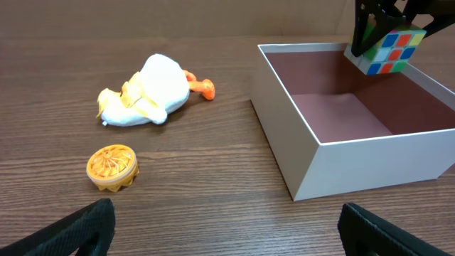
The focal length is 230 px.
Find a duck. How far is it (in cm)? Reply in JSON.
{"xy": [152, 95], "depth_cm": 30.2}
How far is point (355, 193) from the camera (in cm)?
26.2
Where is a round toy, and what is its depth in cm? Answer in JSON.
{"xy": [112, 170], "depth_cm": 24.4}
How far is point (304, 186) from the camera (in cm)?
23.5
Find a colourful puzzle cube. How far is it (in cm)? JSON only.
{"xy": [386, 57], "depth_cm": 29.2}
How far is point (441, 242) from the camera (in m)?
0.225
